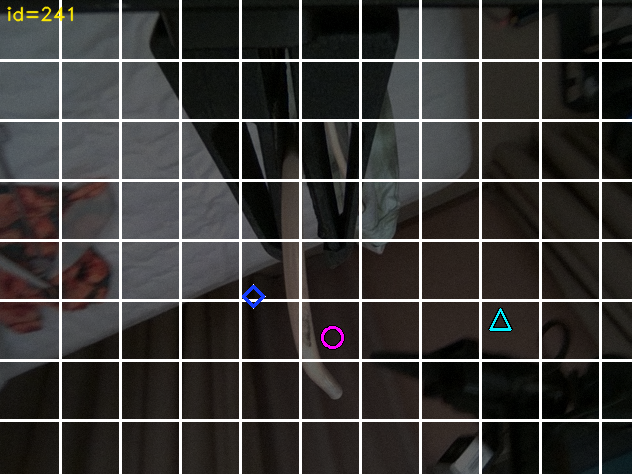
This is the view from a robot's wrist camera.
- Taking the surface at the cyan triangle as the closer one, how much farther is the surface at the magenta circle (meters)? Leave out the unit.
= 0.26
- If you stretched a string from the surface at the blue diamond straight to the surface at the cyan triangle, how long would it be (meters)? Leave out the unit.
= 1.15
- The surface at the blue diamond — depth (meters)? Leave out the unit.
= 2.12
